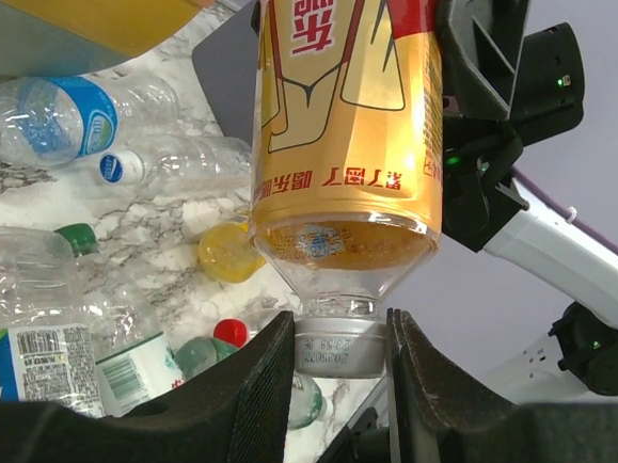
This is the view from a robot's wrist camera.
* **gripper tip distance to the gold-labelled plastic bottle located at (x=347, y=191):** 4 cm.
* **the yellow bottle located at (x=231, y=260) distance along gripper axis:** 24 cm.
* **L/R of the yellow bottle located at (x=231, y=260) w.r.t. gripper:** Left.
